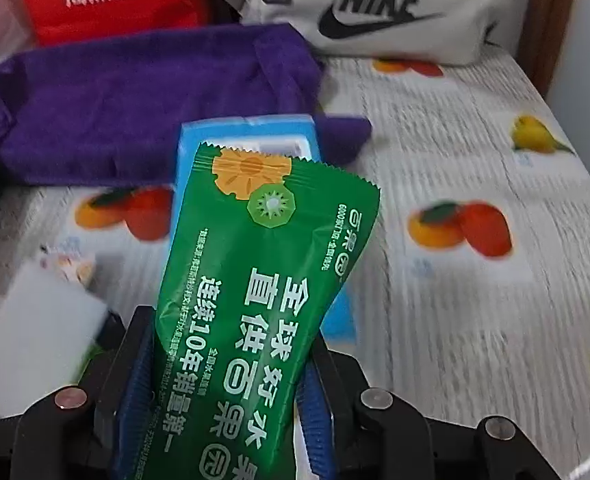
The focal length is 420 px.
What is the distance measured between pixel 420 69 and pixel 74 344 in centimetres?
43.0

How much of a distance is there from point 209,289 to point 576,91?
0.631 m

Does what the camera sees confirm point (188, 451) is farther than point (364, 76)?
No

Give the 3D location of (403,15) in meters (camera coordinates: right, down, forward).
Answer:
(0.124, -0.233, 0.394)

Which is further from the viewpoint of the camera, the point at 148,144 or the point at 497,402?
the point at 148,144

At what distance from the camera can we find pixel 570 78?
49.9 centimetres

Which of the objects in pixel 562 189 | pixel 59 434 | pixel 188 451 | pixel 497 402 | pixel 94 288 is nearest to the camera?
pixel 59 434

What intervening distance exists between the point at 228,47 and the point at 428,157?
24.0 cm

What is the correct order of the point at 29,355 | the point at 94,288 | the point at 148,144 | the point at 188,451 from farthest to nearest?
the point at 148,144 > the point at 94,288 > the point at 29,355 > the point at 188,451

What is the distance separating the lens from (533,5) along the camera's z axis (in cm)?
49.7

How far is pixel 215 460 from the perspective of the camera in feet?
0.285

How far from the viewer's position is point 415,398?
0.710 ft

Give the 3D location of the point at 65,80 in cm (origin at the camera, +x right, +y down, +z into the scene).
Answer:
(-25.7, -18.2, 40.4)

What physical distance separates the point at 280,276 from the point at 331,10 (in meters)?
0.385

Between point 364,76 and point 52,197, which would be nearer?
point 52,197

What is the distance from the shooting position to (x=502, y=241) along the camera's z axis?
0.285 meters

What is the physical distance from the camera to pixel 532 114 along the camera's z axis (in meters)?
0.394

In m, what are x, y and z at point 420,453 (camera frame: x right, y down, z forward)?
(0.023, 0.038, 0.066)

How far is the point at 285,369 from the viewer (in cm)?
9.6

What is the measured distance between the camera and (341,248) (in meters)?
0.105

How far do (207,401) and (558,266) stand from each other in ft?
0.934

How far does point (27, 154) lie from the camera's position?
0.281 m

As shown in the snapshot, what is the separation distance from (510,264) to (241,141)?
204 millimetres
